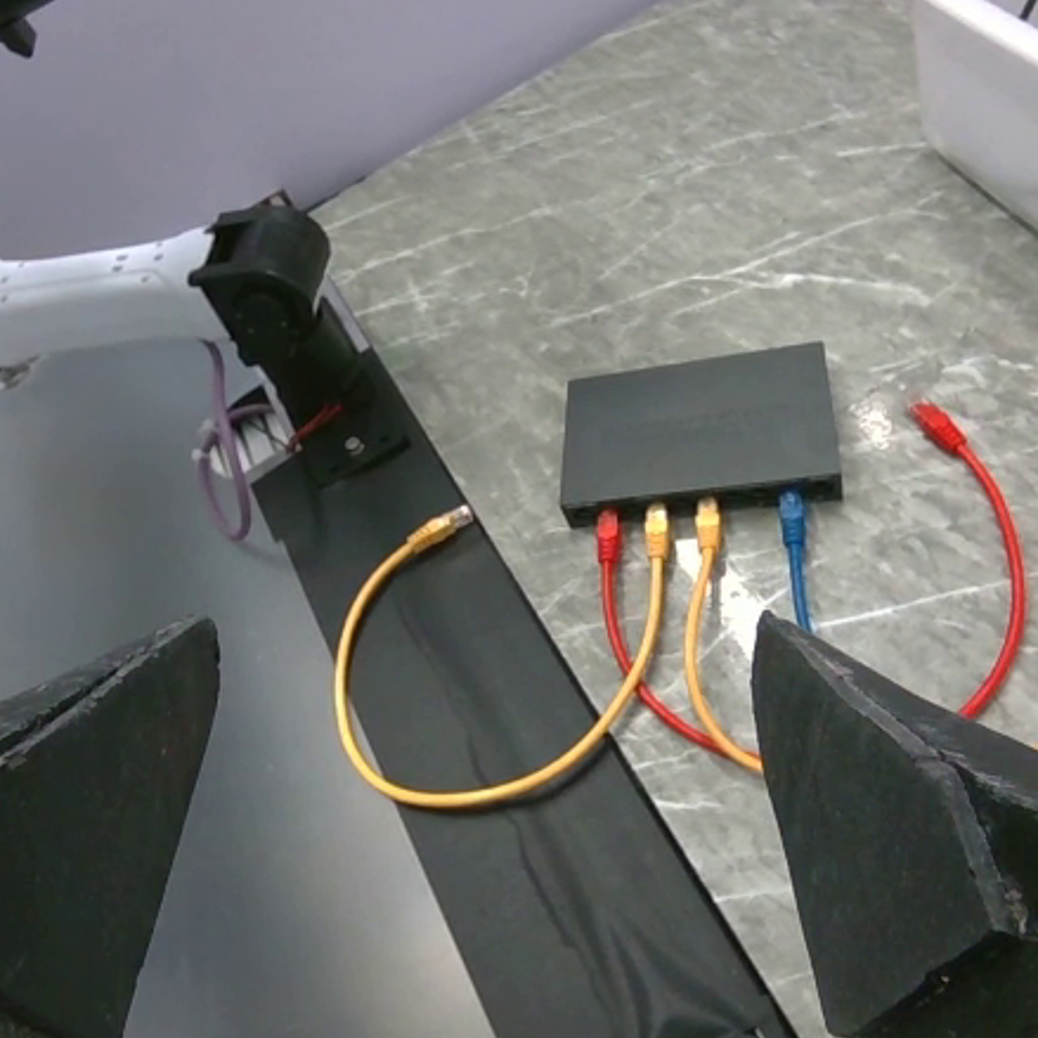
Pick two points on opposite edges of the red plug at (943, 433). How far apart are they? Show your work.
Physical span ≈ 3.7 cm
Edge pixels: (915, 404), (961, 451)
Apparent span = √((961 − 915)² + (451 − 404)²) = 66 px
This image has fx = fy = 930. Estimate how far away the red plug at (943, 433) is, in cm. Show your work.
Distance = focal length × physical span / apparent span = 930 × 3.7 / 66 = 52.1 cm
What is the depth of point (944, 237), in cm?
60.2
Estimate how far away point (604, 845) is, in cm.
45.2
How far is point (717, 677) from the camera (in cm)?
48.4
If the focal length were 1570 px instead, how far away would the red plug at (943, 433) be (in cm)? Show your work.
Distance = focal length × physical span / apparent span = 1570 × 3.7 / 66 = 88.0 cm
